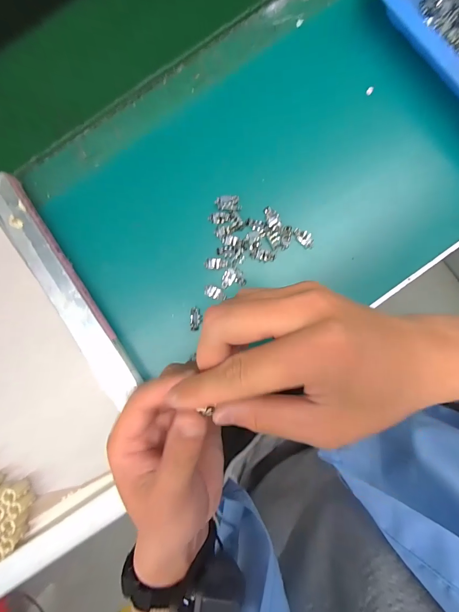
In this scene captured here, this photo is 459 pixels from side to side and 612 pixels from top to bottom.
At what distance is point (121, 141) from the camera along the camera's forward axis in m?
0.326

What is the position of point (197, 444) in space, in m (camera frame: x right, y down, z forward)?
(-0.018, 0.077, 0.173)

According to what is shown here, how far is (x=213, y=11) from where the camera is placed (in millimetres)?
422

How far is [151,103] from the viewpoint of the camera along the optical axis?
0.327 meters

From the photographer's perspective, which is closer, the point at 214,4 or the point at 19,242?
the point at 19,242

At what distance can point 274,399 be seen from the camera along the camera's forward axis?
158 millimetres

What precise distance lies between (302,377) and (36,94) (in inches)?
17.53

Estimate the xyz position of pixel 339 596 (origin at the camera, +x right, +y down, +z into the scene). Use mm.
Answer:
(75, 195, 210)

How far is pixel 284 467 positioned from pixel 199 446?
23.7 centimetres

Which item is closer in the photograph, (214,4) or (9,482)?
(9,482)

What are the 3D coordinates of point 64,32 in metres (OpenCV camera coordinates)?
(-0.198, -0.331, 0.339)

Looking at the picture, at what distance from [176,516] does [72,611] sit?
1.564 meters

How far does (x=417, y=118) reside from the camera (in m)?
0.337

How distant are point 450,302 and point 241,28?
1.075m

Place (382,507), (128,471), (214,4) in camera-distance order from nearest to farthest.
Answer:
(128,471) → (382,507) → (214,4)

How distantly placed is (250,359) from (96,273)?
0.838 ft

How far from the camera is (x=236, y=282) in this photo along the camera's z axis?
0.320 meters

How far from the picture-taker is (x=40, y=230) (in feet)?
1.039

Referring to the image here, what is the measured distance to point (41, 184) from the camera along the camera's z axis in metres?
0.332

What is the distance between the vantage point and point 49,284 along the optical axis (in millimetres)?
315

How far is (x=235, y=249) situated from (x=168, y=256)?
100mm

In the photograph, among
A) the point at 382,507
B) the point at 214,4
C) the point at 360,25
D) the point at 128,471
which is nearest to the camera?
the point at 128,471

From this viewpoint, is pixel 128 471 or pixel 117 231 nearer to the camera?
pixel 128 471
